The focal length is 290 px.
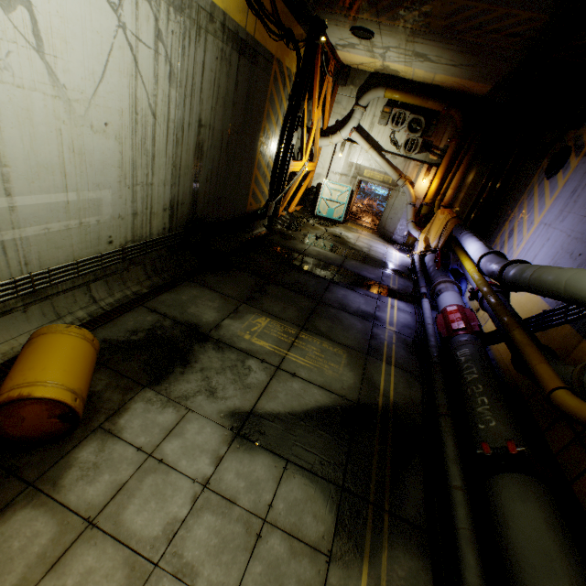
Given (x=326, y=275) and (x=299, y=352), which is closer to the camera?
(x=299, y=352)

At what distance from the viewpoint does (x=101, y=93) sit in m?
4.24

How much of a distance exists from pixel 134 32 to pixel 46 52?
1.45 m

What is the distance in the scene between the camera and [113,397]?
155 inches

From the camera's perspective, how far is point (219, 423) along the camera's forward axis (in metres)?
4.01

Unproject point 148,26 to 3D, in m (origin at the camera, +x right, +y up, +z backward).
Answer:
(-2.23, 4.12, -4.52)

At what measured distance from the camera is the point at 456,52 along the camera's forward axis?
9.30 metres

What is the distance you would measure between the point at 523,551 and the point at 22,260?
273 inches

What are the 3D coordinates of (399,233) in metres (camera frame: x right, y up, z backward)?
(5.83, 3.28, -16.02)

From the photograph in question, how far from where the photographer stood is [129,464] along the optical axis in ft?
10.8

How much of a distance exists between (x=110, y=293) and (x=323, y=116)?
14.5 metres

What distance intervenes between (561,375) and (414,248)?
40.5 feet

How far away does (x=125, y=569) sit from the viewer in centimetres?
257

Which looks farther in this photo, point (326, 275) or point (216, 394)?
point (326, 275)

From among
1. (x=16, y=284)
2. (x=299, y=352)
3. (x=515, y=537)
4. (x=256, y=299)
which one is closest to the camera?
(x=515, y=537)

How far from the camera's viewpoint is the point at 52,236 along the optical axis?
14.3 feet

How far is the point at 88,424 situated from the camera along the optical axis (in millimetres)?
3557

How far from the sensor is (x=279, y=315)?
6.75 meters

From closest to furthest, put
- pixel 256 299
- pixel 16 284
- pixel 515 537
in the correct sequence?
pixel 515 537
pixel 16 284
pixel 256 299

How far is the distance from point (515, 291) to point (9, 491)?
25.9 feet

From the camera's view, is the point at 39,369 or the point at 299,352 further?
the point at 299,352

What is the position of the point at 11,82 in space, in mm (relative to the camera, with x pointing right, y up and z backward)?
(-3172, 2367, -3301)

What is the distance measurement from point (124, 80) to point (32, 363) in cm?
424
